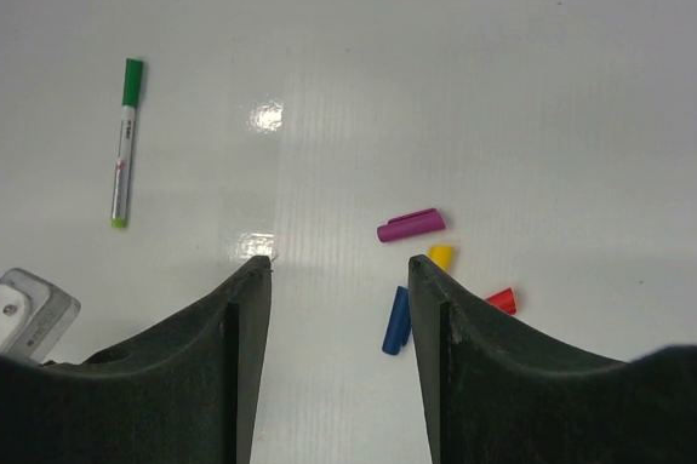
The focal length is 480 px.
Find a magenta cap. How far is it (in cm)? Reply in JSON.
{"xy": [427, 221], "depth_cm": 28.7}
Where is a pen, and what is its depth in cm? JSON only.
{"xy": [133, 68], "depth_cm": 39.1}
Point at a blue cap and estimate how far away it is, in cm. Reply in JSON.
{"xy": [398, 332], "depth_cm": 29.0}
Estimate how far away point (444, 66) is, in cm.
29.8
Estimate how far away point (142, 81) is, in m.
0.396
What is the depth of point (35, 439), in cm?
4.1
